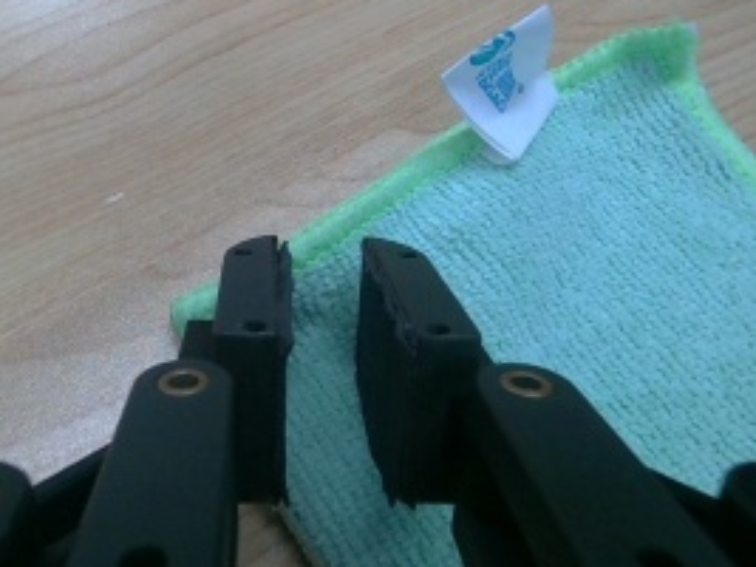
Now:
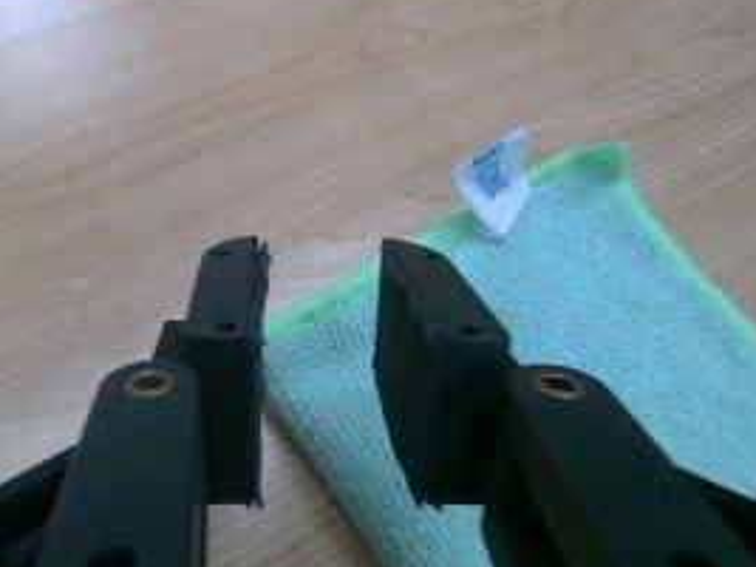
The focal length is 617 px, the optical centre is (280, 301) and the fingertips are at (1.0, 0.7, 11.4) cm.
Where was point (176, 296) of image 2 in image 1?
[230, 205]
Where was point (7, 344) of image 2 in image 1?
[36, 269]
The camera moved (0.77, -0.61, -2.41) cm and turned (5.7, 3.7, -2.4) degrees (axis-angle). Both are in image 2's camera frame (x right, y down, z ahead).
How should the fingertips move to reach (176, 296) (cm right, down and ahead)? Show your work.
Match in image 1: (230, 205)
Lens distortion: small
With the camera's turn undone = (230, 205) rotated by (-5.7, -3.7, 2.4) degrees = (193, 264)
Disparity in y = 264 - 296 = -32 px
Pixels from centre = 264 - 301 = -37 px
Depth = (focal length × move down - pixels from centre × move ahead) / disparity = (617 × (-0.61) - (-37) × (-2.41)) / (-32) = (-376.37 - 89.17) / (-32) = -465.54 / (-32) = 14.5 cm
Right of the camera = (x - centre x) × depth / focal length = (176 - 280) × 14.5 / 617 = -2.4 cm
Down from the camera = (y - centre y) × depth / focal length = (296 - 301) × 14.5 / 617 = -0.1 cm
From the fingertips = (right, down, depth) - fingertips = (-2.4, -0.1, 14.5) - (1.0, 0.7, 11.4) = (-3.4, -0.8, 3.1) cm
If I closed now, would that point be between the fingertips? no
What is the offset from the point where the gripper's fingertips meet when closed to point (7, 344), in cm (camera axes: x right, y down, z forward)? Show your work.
Match in image 1: (36, 269)
Lens distortion: small
With the camera's turn undone = (36, 269) rotated by (-5.7, -3.7, 2.4) degrees = (-11, 319)
Disparity in y = 319 - 344 = -25 px
Pixels from centre = 319 - 301 = 18 px
Depth = (focal length × move down - pixels from centre × move ahead) / disparity = (617 × (-0.61) - 18 × (-2.41)) / (-25) = (-376.37 - (-43.38)) / (-25) = -332.99 / (-25) = 13.3 cm
Right of the camera = (x - centre x) × depth / focal length = (7 - 280) × 13.3 / 617 = -5.9 cm
Down from the camera = (y - centre y) × depth / focal length = (344 - 301) × 13.3 / 617 = 0.9 cm
From the fingertips = (right, down, depth) - fingertips = (-5.9, 0.9, 13.3) - (1.0, 0.7, 11.4) = (-6.9, 0.2, 1.9) cm
If I closed now, would that point be between the fingertips? no
